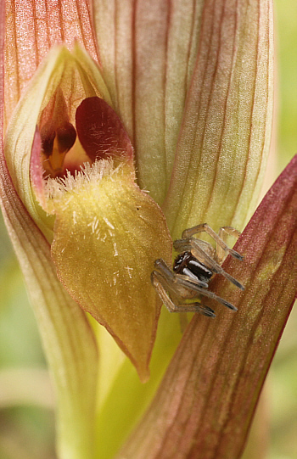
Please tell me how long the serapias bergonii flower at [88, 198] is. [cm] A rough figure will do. 3 centimeters
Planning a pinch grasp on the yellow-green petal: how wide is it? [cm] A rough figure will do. 1 centimeter
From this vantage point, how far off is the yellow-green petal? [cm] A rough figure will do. 6 centimeters
